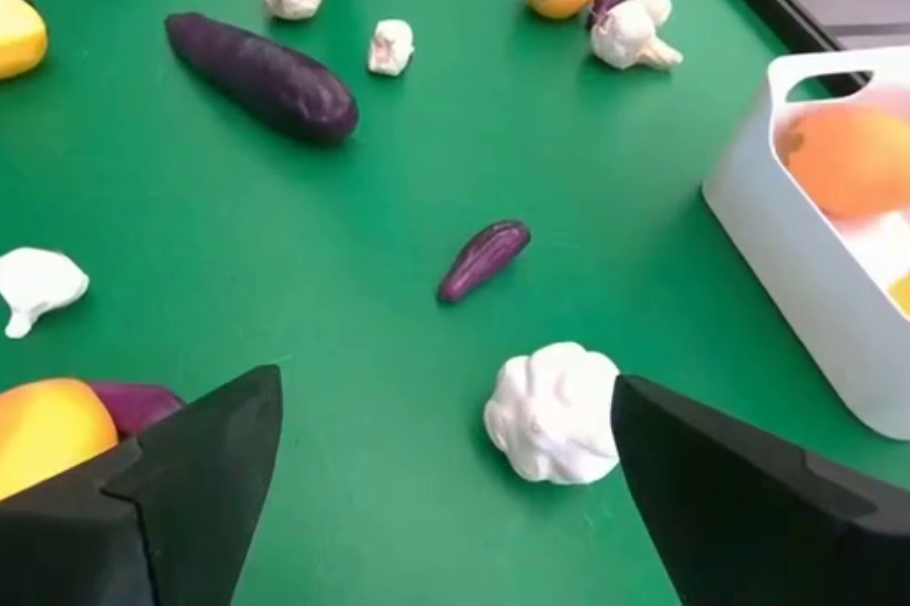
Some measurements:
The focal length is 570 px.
Query: Seen from the camera, does reaching the orange fruit at column 14, row 447 from its right put the hand between the white garlic bulb at column 556, row 413 and the orange fruit at column 14, row 447?
Result: yes
Query: If a gripper meant to grasp the leftmost of the orange fruit at column 14, row 447 or the white garlic bulb at column 556, row 413 in the image slipped onto the other one, which did it end up grasping?
Result: the white garlic bulb
